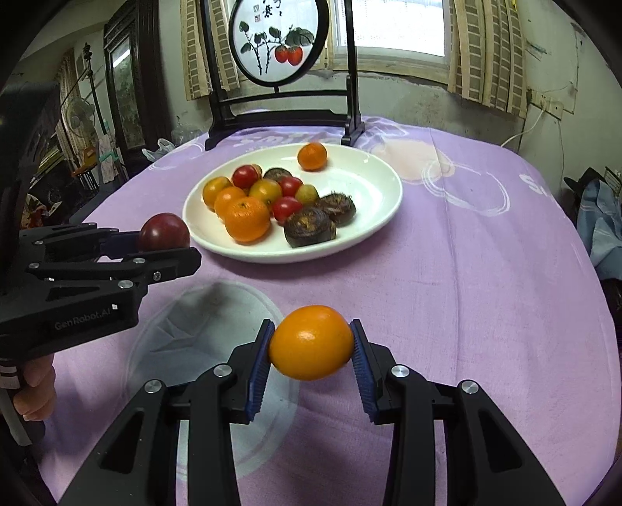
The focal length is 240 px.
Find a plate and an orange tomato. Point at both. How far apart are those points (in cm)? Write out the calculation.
Plate: at (373, 183), depth ≈ 28.6 cm
Orange tomato: at (311, 341), depth ≈ 9.3 cm
Offset in the image plane ≈ 15.5 cm
Depth offset = 28.6 - 9.3 = 19.3 cm
Total distance = √(offset in the image plane² + depth offset²) = √(15.5² + 19.3²) = 24.8 cm
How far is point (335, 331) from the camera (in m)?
0.096
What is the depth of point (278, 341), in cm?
9.8
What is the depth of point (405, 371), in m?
0.074
